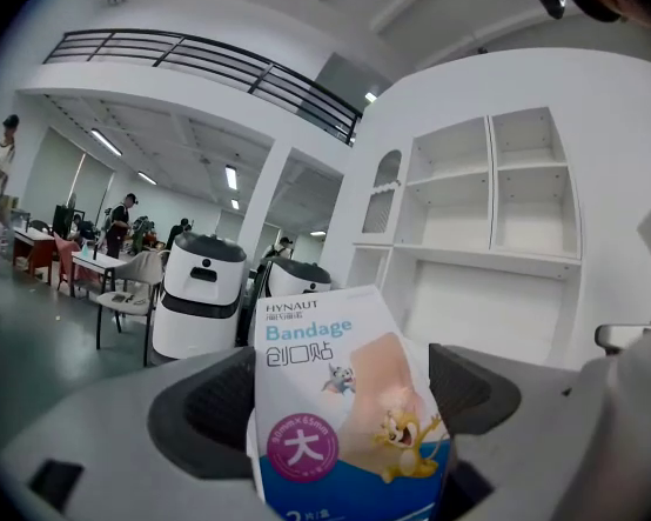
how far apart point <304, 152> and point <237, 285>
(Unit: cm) 162.6cm
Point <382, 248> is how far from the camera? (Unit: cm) 81.4cm
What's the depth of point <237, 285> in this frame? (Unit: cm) 119.2cm
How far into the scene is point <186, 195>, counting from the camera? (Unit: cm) 402.5cm
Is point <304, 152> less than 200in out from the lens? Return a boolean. true
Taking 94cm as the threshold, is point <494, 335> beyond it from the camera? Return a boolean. false
